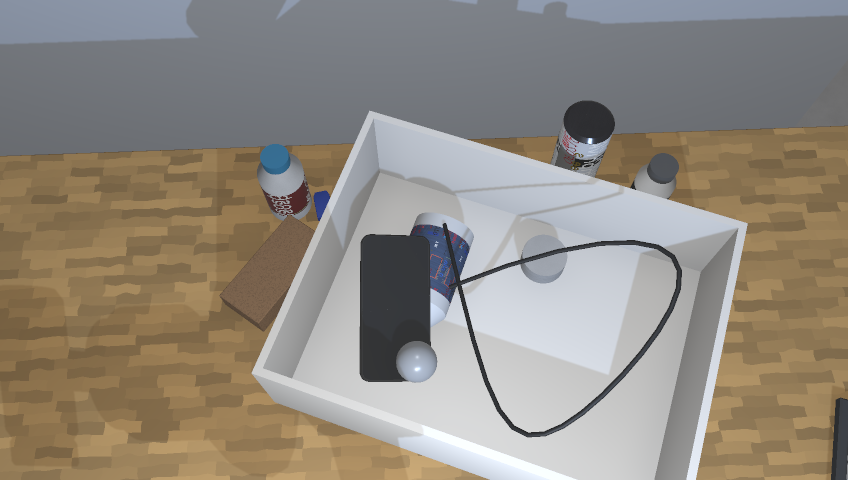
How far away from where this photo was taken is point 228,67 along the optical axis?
1383 millimetres

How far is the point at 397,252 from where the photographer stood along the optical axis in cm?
79.0

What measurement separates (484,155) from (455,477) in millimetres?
330

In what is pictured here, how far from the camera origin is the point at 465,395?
822 millimetres

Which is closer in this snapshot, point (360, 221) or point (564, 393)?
point (564, 393)

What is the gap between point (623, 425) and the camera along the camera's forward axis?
809 mm

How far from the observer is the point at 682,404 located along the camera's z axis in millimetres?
770

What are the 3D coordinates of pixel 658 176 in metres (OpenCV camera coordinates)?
(0.244, -0.066, 0.815)

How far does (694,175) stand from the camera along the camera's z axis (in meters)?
0.932

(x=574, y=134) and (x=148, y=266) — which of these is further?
(x=148, y=266)

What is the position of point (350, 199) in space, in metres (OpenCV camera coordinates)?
(-0.078, -0.043, 0.836)

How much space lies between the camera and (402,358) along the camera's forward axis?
2.433 feet

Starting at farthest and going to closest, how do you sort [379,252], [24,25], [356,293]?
[24,25]
[356,293]
[379,252]

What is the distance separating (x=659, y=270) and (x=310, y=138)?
915 millimetres

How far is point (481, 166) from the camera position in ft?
2.746

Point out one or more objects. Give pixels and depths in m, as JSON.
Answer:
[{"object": "cylinder", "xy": [546, 265], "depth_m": 0.857}, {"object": "phone", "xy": [392, 301], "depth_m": 0.781}]

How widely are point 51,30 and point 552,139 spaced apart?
0.857 metres

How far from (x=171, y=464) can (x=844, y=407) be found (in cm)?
69.1
